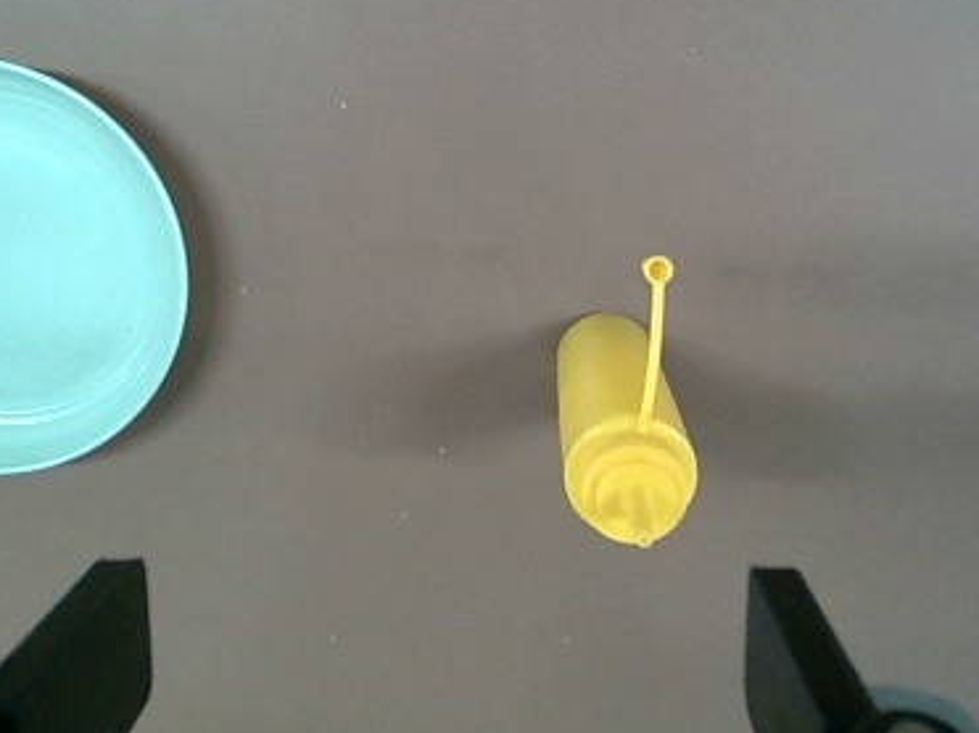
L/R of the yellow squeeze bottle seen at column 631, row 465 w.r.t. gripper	right
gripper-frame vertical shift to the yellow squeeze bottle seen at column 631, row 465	2.0 inches down
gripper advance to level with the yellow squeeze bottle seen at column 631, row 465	7.5 inches
